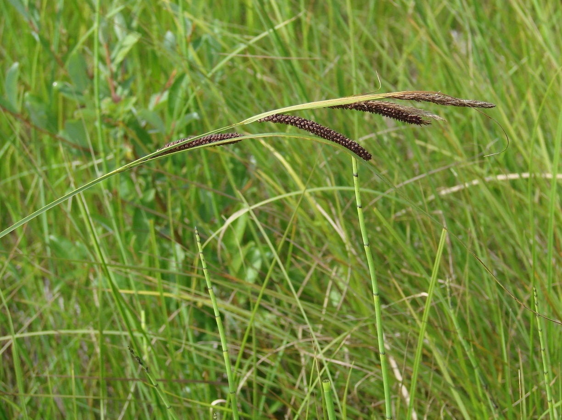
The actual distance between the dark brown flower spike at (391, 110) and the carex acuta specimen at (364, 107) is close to 0.9 inches.
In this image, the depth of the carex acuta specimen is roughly 14.8 inches.
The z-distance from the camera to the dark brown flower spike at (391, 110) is 14.1 inches.
